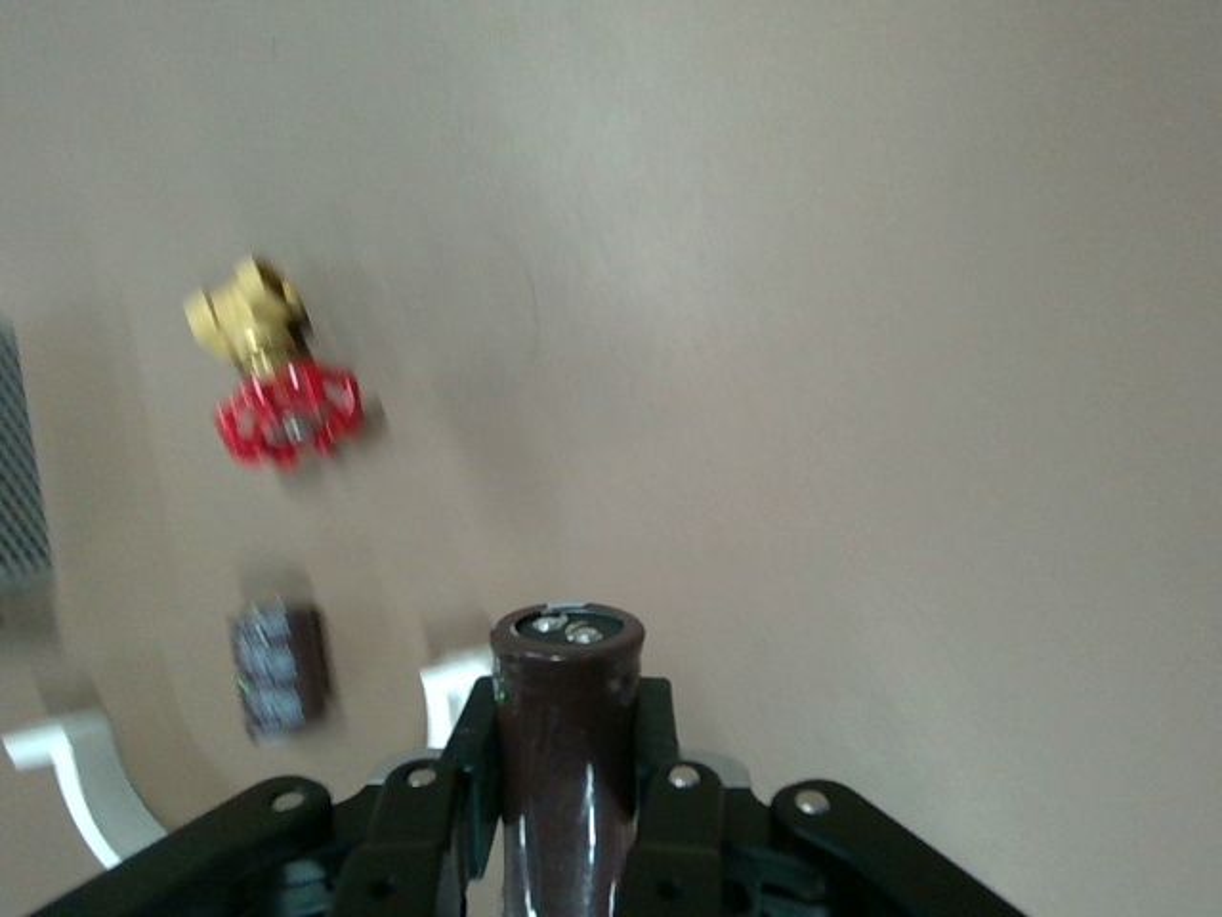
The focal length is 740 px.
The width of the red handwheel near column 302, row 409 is 2 in.
